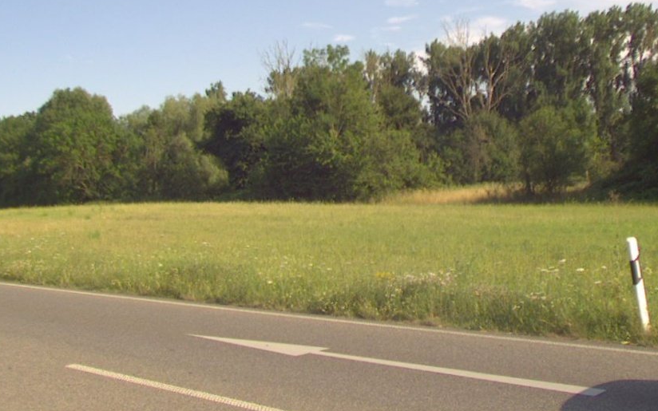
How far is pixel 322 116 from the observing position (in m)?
64.8

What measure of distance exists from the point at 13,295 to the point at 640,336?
10998 mm

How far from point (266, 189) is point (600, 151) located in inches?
1174

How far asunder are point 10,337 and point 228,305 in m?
3.42

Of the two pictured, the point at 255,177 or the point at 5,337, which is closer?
the point at 5,337

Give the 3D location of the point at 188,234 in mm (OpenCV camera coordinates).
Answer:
(-4718, 940, 26675)

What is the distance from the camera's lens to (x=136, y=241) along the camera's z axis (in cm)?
2416

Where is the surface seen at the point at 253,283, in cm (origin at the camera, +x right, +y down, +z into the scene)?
(-118, 119, 1245)

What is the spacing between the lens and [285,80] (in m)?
79.7

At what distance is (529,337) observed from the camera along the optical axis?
877 centimetres

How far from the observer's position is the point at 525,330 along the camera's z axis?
29.4 ft

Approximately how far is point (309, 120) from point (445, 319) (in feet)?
218

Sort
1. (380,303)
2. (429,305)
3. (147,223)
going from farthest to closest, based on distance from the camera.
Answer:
1. (147,223)
2. (380,303)
3. (429,305)

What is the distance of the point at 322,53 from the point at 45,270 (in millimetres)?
52304

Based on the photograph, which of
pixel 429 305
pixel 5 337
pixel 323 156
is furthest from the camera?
pixel 323 156

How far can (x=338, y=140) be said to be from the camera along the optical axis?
72.2 m

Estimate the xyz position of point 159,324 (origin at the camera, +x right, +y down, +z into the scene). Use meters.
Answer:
(-2.22, 1.51, 10.45)

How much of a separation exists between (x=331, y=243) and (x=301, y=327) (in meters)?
12.0

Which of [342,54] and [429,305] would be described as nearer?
[429,305]

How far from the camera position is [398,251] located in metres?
18.2

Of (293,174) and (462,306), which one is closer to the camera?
(462,306)

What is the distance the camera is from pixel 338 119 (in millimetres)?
67341

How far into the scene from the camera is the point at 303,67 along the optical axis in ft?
222
